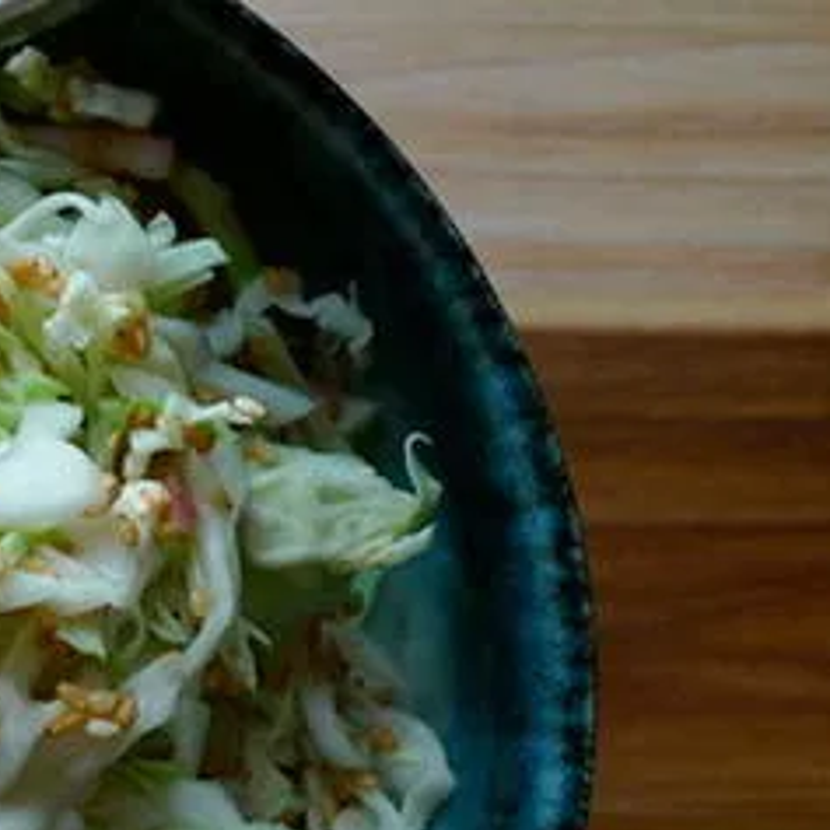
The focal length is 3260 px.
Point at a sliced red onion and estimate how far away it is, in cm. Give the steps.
Pixel: (110, 148)
Edges: (19, 134), (173, 162)
Size in pixels = √((173 - 19)² + (162 - 134)²) = 157 px
Real size ≈ 2.0 cm
Distance = focal length × real size / size in pixels = 3260 × 2.0 / 157 = 41.5 cm
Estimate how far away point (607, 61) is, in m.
0.466
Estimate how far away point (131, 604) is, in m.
0.369
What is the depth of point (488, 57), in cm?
46.2
